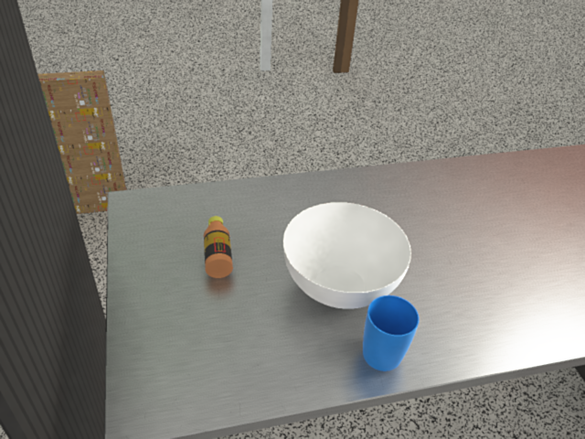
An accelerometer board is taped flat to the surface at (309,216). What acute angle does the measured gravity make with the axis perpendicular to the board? 82 deg.
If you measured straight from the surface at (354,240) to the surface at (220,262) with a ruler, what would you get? 27 cm.
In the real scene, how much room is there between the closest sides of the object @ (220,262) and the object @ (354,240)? 11 cm.
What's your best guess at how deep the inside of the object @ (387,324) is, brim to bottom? 10 cm.
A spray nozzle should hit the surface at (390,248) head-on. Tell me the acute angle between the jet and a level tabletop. 25 deg.
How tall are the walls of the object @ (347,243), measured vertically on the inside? 11 cm.
